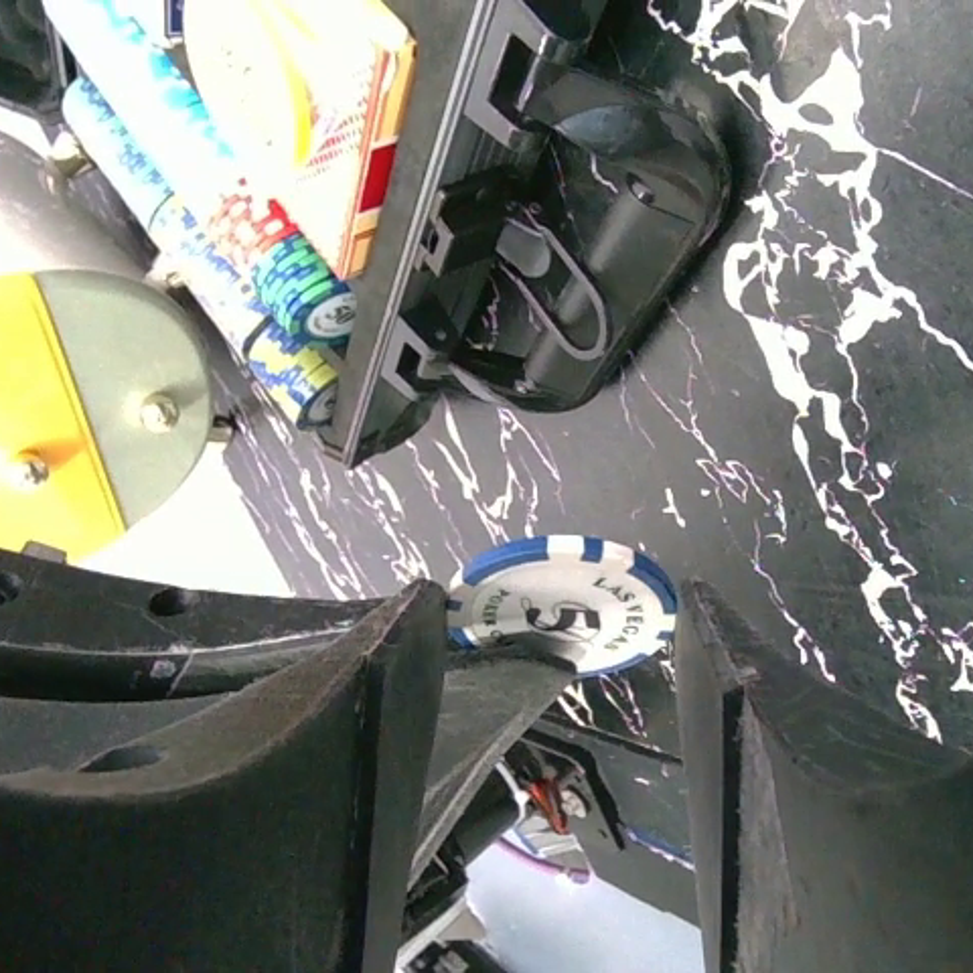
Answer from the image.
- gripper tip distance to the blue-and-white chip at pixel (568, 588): 0.1 in
